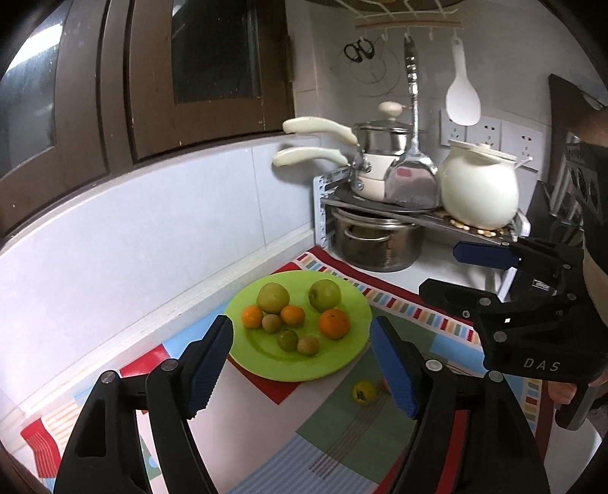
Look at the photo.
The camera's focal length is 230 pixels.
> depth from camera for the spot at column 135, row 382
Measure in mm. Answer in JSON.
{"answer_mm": 63}
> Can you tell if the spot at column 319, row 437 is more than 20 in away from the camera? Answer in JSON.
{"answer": false}
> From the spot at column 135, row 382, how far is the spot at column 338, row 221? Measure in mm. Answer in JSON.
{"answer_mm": 422}
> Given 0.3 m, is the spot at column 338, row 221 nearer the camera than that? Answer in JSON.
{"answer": false}
